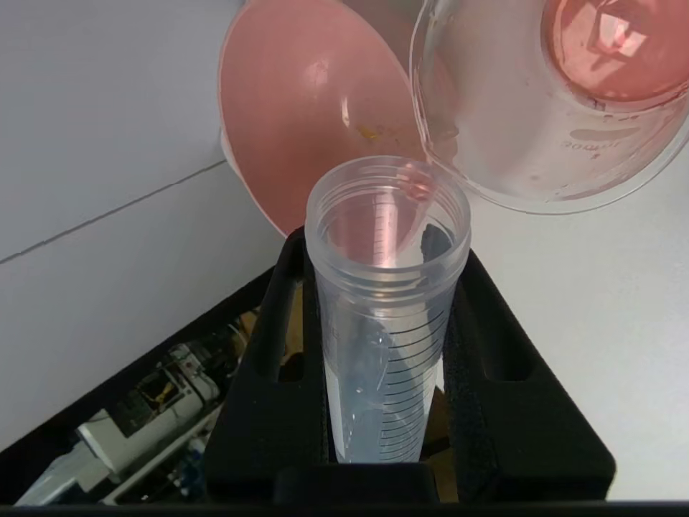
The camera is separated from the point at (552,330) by 0.297 metres.
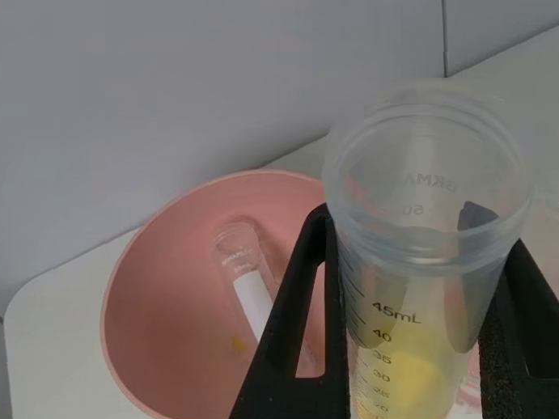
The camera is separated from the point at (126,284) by 0.307 metres.
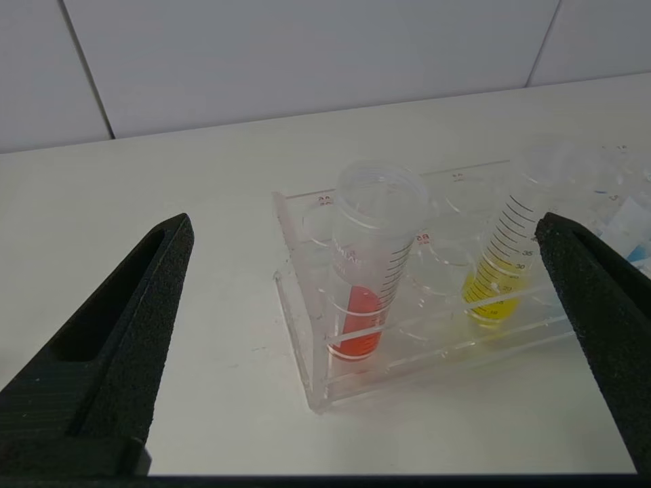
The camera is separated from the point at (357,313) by 0.176 metres.
